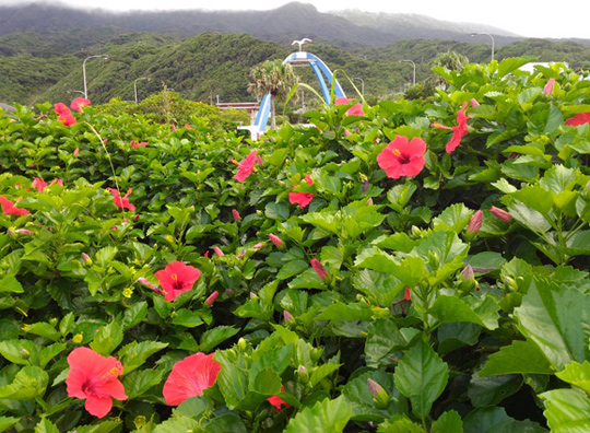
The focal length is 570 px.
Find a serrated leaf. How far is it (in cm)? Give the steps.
Location: (422, 377)
Edges: (421, 339), (422, 417)
Span in pixels = √((422 - 421)² + (417 - 339)²) = 78 px
True span ≈ 9.6 cm
Depth = focal length · true span / span in pixels = 570 · 9.6 / 78 = 70.2 cm
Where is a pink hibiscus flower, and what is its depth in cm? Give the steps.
Location: (190, 377)
Edges: (164, 398), (213, 360)
Span in pixels = √((213 - 164)² + (398 - 360)²) = 62 px
True span ≈ 9.9 cm
Depth = focal length · true span / span in pixels = 570 · 9.9 / 62 = 91.0 cm
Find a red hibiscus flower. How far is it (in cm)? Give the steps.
Location: (94, 381)
Edges: (75, 349), (109, 410)
Span in pixels = √((109 - 75)² + (410 - 349)²) = 70 px
True span ≈ 11.3 cm
Depth = focal length · true span / span in pixels = 570 · 11.3 / 70 = 92.0 cm
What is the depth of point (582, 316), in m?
0.65
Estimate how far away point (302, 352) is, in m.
0.81
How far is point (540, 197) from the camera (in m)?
0.84
